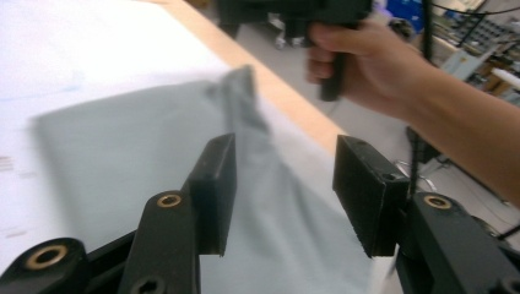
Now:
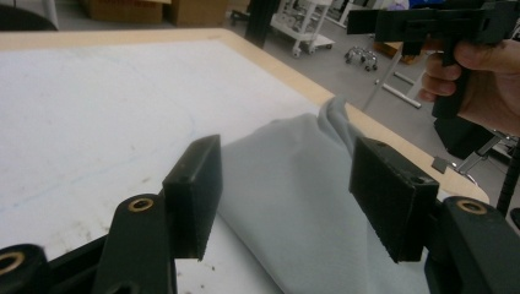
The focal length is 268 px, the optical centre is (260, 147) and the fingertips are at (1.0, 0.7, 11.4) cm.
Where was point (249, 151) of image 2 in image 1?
[117, 111]
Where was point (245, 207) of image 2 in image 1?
[82, 169]
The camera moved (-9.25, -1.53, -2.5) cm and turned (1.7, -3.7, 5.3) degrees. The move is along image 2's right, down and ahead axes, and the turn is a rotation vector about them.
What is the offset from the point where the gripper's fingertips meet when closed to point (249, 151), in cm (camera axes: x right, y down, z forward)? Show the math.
Same point in image 1: (117, 111)
Lens distortion: small
With the camera's turn undone = (117, 111) rotated by (-1.7, 3.7, -5.3) degrees = (137, 132)
Disparity in x = 137 - 249 = -112 px
Pixels from centre = 137 - 260 = -123 px
Depth = (focal length * move right - pixels from centre * move ahead) / disparity = (268 * (-9.25) - (-123) * (-2.5)) / (-112) = (-2479 - 307.5) / (-112) = -2786.5 / (-112) = 24.9 cm
Right of the camera = (x - centre x) * depth / focal length = (249 - 260) * 24.9 / 268 = -1.0 cm
Down from the camera = (y - centre y) * depth / focal length = (151 - 147) * 24.9 / 268 = 0.4 cm
Offset = (right, down, depth) - fingertips = (-1.0, 0.4, 24.9) - (1.0, 0.7, 11.4) = (-2.0, -0.3, 13.5) cm
Is that point where the fingertips would close? no
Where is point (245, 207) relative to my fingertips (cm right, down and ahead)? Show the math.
Same point in image 1: (82, 169)
Lens distortion: small
With the camera's turn undone = (82, 169) rotated by (-1.7, 3.7, -5.3) degrees = (108, 191)
Disparity in x = 108 - 245 = -137 px
Pixels from centre = 108 - 260 = -152 px
Depth = (focal length * move right - pixels from centre * move ahead) / disparity = (268 * (-9.25) - (-152) * (-2.5)) / (-137) = (-2479 - 380) / (-137) = -2859 / (-137) = 20.9 cm
Right of the camera = (x - centre x) * depth / focal length = (245 - 260) * 20.9 / 268 = -1.2 cm
Down from the camera = (y - centre y) * depth / focal length = (207 - 147) * 20.9 / 268 = 4.7 cm
Offset = (right, down, depth) - fingertips = (-1.2, 4.7, 20.9) - (1.0, 0.7, 11.4) = (-2.2, 4.0, 9.5) cm
Is that point where the fingertips would close? no
